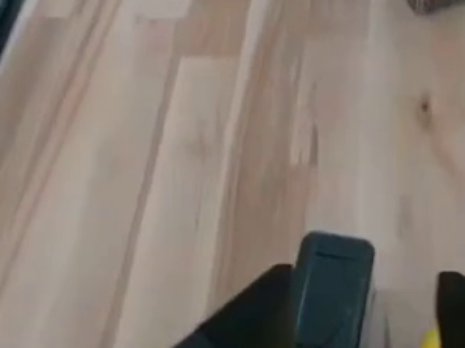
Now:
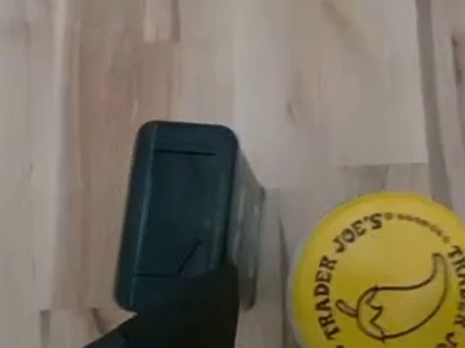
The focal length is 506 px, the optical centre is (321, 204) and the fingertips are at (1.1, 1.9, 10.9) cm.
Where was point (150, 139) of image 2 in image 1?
[312, 244]
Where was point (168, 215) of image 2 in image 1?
[321, 302]
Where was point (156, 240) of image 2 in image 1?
[310, 319]
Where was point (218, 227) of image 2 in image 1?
[357, 315]
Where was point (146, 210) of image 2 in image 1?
[305, 297]
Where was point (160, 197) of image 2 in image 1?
[315, 288]
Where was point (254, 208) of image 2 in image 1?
[371, 304]
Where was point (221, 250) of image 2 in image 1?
[357, 333]
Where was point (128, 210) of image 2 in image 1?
[291, 295]
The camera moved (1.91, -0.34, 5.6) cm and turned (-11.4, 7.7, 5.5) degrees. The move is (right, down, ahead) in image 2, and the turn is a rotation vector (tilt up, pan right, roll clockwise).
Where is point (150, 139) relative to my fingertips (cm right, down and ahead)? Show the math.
In image 1: (312, 244)
Lens distortion: small
Corrected for the turn = (312, 244) rotated by (11.4, -7.7, -5.5) degrees = (242, 147)
Disparity in x = 242 − 150 = 92 px
Pixels from centre = 242 − 321 = -79 px
Depth = (focal length × move right − pixels from centre × move ahead) ÷ disparity = (506 × 1.91 − (-79) × 5.6) ÷ 92 = (966.46 − (-442.4)) ÷ 92 = 1408.86 ÷ 92 = 15.3 cm
Right of the camera = (x − centre x) × depth ÷ focal length = (150 − 321) × 15.3 ÷ 506 = -5.2 cm
Down from the camera = (y − centre y) × depth ÷ focal length = (139 − 204) × 15.3 ÷ 506 = -2.0 cm
From the fingertips = (right, down, depth) − fingertips = (-5.2, -2.0, 15.3) − (1.1, 1.9, 10.9) = (-6.3, -3.9, 4.4) cm
Would closing now pinch that exact spot? no
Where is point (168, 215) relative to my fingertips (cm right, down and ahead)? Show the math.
In image 1: (321, 302)
Lens distortion: small
Corrected for the turn = (321, 302) rotated by (11.4, -7.7, -5.5) degrees = (258, 203)
Disparity in x = 258 − 168 = 90 px
Pixels from centre = 258 − 321 = -63 px
Depth = (focal length × move right − pixels from centre × move ahead) ÷ disparity = (506 × 1.91 − (-63) × 5.6) ÷ 90 = (966.46 − (-352.8)) ÷ 90 = 1319.26 ÷ 90 = 14.7 cm
Right of the camera = (x − centre x) × depth ÷ focal length = (168 − 321) × 14.7 ÷ 506 = -4.4 cm
Down from the camera = (y − centre y) × depth ÷ focal length = (215 − 204) × 14.7 ÷ 506 = 0.3 cm
From the fingertips = (right, down, depth) − fingertips = (-4.4, 0.3, 14.7) − (1.1, 1.9, 10.9) = (-5.5, -1.6, 3.8) cm
Would closing now pinch that exact spot? no
